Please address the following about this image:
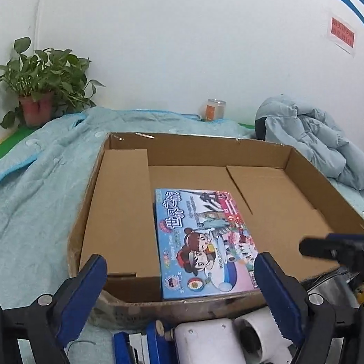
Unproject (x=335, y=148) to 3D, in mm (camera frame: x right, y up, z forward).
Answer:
(496, 117, 555)

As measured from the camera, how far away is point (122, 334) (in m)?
0.159

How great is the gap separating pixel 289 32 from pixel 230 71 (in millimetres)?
412

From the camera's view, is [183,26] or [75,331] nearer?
[75,331]

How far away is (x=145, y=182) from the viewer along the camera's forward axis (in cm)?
29.7

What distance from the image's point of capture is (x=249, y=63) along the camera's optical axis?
85.1 centimetres

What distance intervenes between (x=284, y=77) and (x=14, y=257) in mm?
1206

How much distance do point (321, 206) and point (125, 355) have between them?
441 mm

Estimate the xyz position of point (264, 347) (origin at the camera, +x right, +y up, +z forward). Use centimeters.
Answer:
(7.7, -14.9, 14.0)

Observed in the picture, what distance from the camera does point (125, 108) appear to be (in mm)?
883

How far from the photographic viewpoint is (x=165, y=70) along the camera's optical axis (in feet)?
2.701

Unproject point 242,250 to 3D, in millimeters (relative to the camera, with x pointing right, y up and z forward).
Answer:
(76, -84, 247)

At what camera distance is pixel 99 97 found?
0.832 m

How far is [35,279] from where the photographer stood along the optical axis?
0.199 metres

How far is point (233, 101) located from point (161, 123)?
0.391 m

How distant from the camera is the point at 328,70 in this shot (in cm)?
88.9

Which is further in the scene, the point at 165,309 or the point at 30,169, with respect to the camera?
the point at 30,169

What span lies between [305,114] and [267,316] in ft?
2.102

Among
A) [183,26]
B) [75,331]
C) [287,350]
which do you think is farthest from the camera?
[183,26]

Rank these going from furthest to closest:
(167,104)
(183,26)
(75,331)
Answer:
(167,104) → (183,26) → (75,331)

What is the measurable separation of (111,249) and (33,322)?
14.6 centimetres

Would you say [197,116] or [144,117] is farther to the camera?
[197,116]

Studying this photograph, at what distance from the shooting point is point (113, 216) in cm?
23.0
